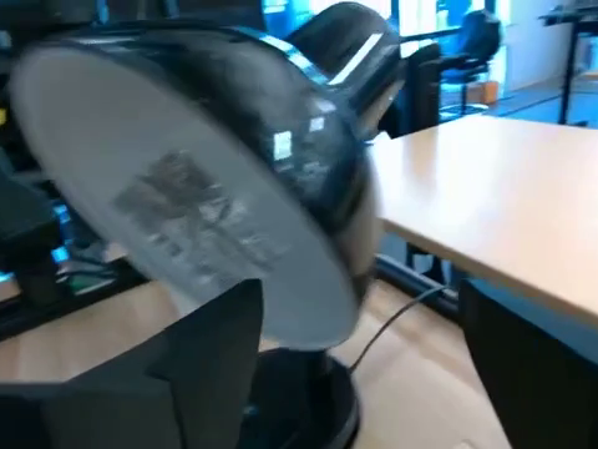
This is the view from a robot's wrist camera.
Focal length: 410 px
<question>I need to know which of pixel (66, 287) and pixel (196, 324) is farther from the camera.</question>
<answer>Pixel (66, 287)</answer>
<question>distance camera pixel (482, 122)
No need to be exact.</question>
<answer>Roughly 111cm</answer>
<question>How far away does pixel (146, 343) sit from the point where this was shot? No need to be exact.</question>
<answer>Roughly 7cm</answer>
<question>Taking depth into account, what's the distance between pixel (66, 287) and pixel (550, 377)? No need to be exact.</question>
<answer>Roughly 62cm</answer>
